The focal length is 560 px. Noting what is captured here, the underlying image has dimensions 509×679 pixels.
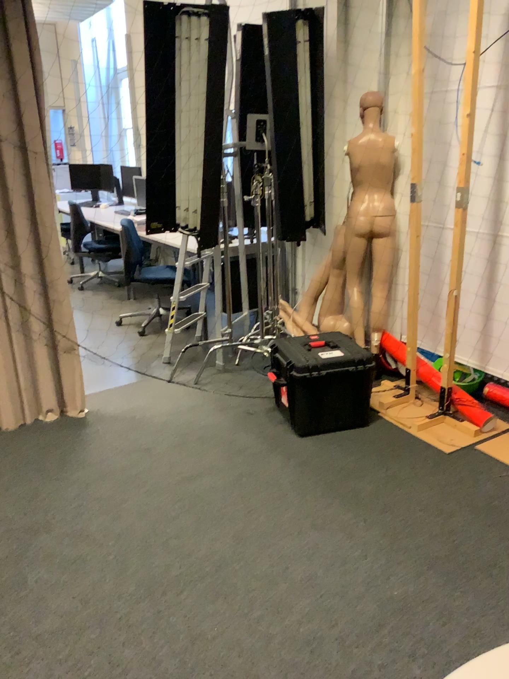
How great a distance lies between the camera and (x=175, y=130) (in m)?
3.41

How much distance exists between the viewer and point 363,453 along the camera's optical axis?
9.27 feet

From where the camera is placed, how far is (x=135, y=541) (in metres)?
2.24

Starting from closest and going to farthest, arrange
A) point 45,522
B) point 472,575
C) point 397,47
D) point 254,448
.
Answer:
1. point 472,575
2. point 45,522
3. point 254,448
4. point 397,47

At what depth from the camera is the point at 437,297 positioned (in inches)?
129

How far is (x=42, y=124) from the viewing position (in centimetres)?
285

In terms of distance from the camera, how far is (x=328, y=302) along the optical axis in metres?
3.99

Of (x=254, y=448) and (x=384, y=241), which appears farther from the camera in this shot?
(x=384, y=241)

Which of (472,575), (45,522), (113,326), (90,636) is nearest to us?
(90,636)

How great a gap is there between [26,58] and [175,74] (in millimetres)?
840

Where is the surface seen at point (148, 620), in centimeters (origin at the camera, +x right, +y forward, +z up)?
(-35, 186, -95)

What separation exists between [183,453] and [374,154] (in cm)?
207

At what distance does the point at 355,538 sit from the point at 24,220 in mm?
2243

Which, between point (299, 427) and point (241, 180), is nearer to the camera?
point (299, 427)

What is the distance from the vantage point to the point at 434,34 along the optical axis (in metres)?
3.15

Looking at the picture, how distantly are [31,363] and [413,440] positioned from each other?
213 cm

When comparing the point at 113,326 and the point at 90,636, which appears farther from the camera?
the point at 113,326

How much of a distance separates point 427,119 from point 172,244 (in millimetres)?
1747

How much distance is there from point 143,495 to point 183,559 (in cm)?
48

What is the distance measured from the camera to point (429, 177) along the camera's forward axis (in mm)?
3232

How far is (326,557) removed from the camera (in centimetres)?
212

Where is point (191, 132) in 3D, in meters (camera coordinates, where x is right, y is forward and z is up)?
(-0.38, 3.42, 1.21)

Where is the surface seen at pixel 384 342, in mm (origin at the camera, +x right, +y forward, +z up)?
(828, 3561, -64)
